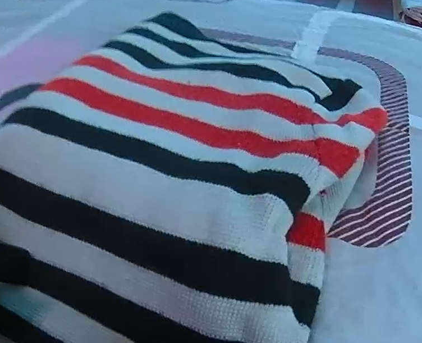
Q1. Range to the sweater seen at (x=166, y=192)? Measure in centimeters. Answer in JSON.
A1. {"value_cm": 18.8}

Q2. What is the Euclidean distance between the surface at (x=167, y=26) and the surface at (x=330, y=312)? Measure in centimeters. Answer in JSON.
A2. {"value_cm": 28.1}

Q3. Depth reading at the surface at (x=330, y=312)? Measure in centimeters. Answer in JSON.
A3. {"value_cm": 18.8}

Q4. Find the distance between the surface at (x=148, y=83) and the camera. Measure in centimeters. Answer in JSON.
A4. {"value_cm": 26.3}

Q5. At what distance from the camera does the surface at (x=176, y=226) appear? Measure in centimeters. Answer in JSON.
A5. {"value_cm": 17.6}

